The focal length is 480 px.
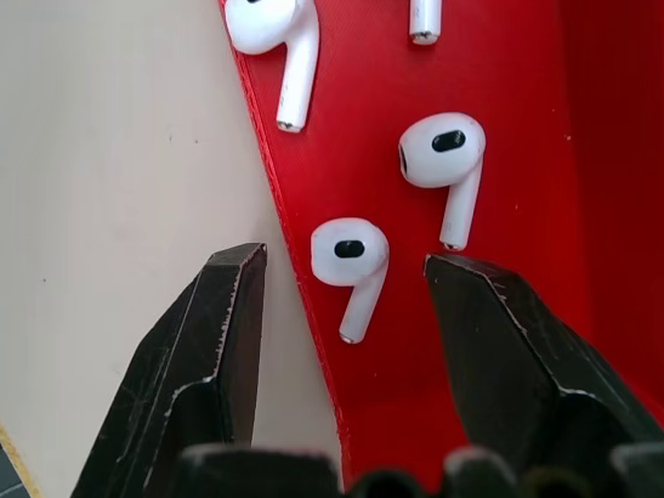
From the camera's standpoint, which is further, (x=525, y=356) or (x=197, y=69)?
(x=197, y=69)

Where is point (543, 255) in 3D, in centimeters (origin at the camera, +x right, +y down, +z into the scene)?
(5.2, 0.2, 11.9)

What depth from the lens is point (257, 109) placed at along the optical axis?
0.11 metres

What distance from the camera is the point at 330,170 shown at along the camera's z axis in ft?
0.36

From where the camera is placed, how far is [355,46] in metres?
0.10

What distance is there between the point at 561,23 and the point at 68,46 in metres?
0.11

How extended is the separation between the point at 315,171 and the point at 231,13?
0.04 m

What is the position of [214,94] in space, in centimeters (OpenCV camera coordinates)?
(-2.7, -3.5, 10.7)

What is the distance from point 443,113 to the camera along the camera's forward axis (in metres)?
0.10

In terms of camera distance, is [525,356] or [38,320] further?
[38,320]

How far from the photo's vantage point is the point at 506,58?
10.7 centimetres

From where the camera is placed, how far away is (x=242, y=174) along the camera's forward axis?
0.11m

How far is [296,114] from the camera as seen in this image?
0.10 m

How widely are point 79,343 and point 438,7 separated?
119mm

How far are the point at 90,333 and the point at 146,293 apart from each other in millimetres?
19

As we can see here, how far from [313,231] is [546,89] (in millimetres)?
62

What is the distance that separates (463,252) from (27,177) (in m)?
0.11

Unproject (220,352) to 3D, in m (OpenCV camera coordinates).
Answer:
(-0.015, 0.014, 0.065)

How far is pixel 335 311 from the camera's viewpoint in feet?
0.39

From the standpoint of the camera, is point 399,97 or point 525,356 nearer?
point 525,356

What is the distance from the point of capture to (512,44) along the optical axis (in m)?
0.11
